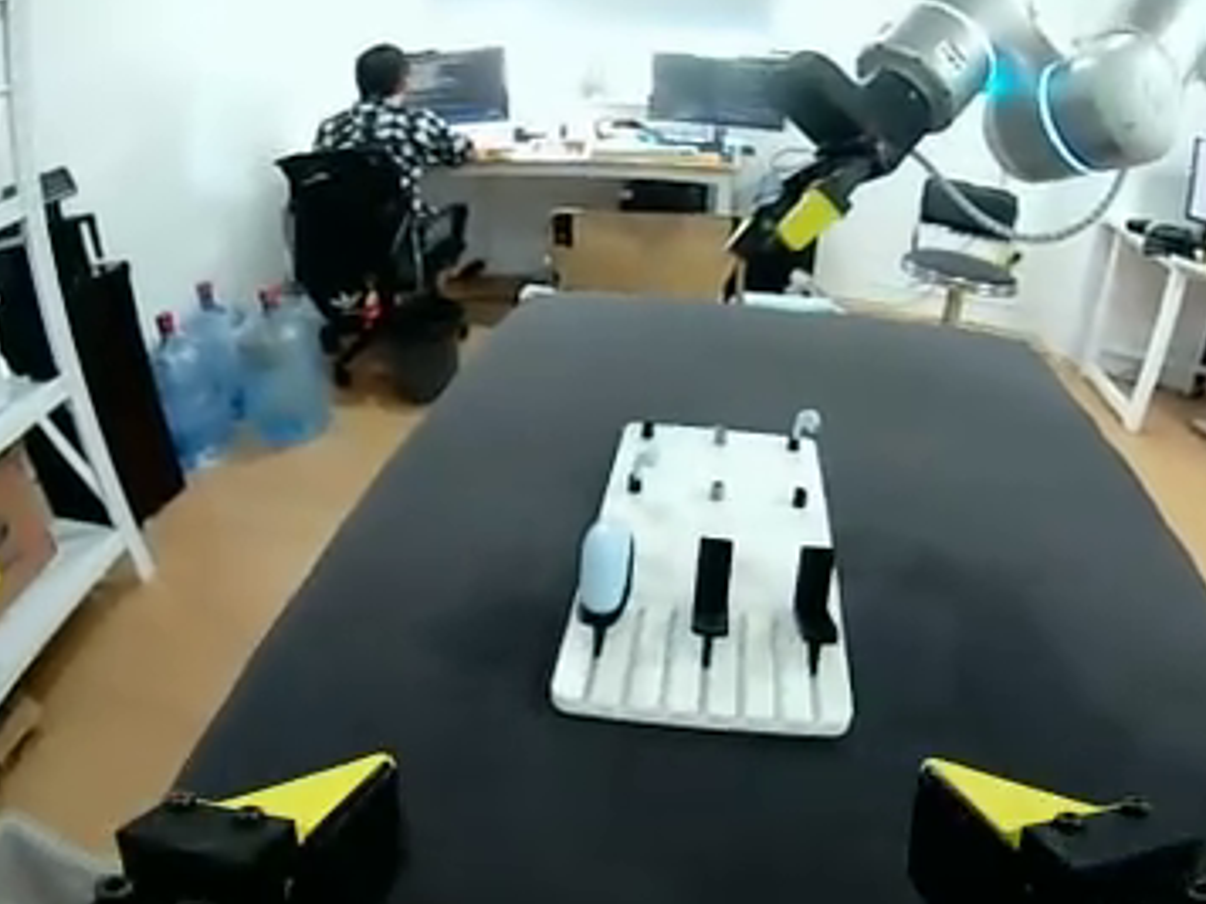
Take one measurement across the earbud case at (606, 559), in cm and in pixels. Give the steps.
True span ≈ 5.8 cm
Endpoints: (599, 628), (611, 520)
Span in the image = √((611 − 599)² + (628 − 520)²) = 109 px
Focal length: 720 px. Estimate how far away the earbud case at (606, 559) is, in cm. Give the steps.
Depth = focal length × true span ÷ span in the image = 720 × 5.8 ÷ 109 = 38.3 cm
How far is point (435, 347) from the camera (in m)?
2.172
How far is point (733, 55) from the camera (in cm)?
245.4
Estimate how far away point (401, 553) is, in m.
0.463
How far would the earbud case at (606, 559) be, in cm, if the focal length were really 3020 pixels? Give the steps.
Depth = focal length × true span ÷ span in the image = 3020 × 5.8 ÷ 109 = 160.7 cm
